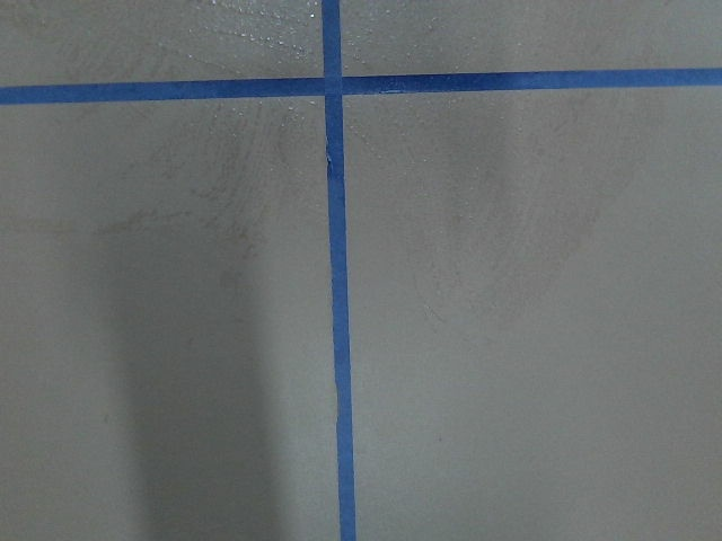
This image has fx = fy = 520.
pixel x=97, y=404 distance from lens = 0.32 m
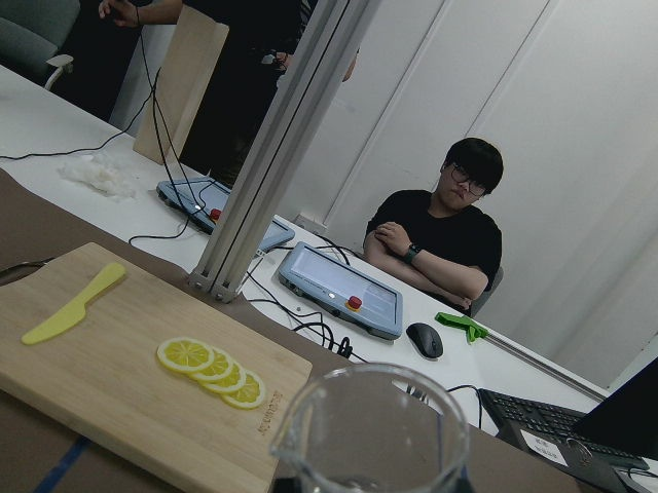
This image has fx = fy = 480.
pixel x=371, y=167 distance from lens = 2.50 m
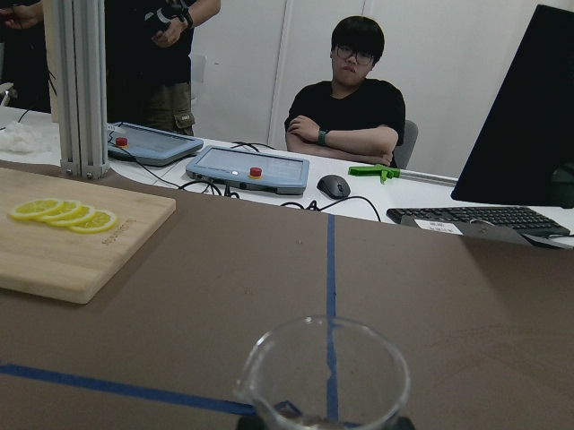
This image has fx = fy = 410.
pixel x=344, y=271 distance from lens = 0.52 m
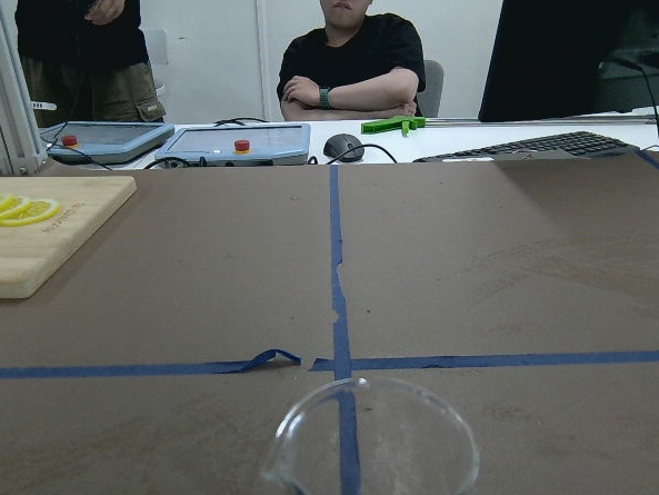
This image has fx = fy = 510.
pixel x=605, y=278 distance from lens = 0.41 m
